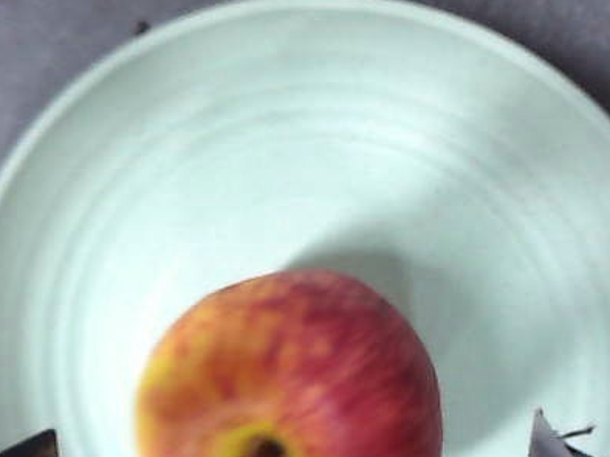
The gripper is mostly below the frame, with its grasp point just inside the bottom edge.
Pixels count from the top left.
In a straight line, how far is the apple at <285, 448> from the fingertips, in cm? I'd put it at 0.4 cm.
